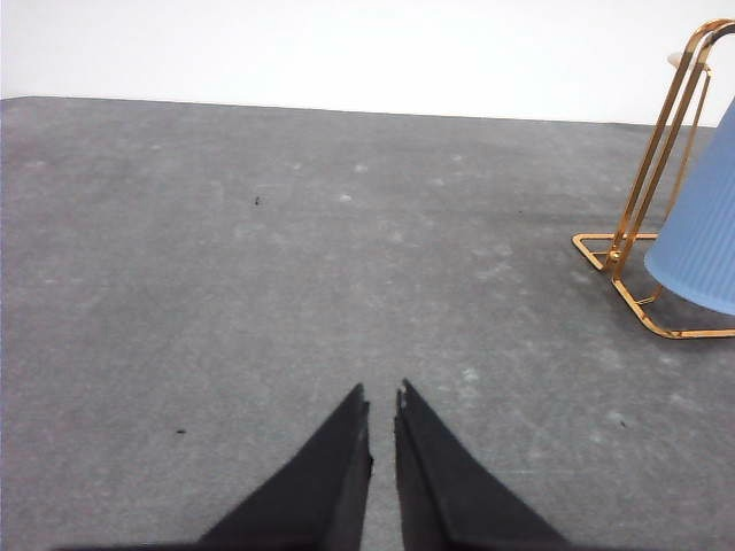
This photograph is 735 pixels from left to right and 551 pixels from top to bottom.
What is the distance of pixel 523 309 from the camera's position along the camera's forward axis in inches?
13.73

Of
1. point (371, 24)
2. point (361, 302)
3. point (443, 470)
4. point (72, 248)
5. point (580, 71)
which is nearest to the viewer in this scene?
point (443, 470)

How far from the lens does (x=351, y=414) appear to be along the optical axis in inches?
3.60

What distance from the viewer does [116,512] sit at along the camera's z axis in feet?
0.690

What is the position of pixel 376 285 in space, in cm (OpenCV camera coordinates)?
(-0.4, 0.7, 36.0)

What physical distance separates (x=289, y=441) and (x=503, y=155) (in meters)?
0.450

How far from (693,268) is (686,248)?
0.012 meters

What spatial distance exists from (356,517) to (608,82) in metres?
0.754

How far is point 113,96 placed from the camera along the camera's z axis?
672mm

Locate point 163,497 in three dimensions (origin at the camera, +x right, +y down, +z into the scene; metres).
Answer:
(-0.091, 0.092, 0.217)

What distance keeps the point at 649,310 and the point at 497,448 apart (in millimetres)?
175

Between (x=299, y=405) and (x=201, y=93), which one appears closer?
(x=299, y=405)

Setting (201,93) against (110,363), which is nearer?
(110,363)

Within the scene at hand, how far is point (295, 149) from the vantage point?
22.37 inches

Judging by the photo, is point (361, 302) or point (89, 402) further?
point (361, 302)

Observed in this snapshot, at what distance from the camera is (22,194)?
0.434 meters

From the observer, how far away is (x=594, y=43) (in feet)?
2.219

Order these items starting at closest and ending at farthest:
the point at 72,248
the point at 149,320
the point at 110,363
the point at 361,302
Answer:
the point at 110,363 < the point at 149,320 < the point at 361,302 < the point at 72,248

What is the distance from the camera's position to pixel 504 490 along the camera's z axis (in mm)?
69

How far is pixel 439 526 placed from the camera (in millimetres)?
64

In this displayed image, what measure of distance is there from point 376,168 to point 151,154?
0.226m

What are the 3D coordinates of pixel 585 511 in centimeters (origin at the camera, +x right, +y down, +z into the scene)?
(8.8, 10.2, 22.7)

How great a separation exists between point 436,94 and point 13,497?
631 millimetres
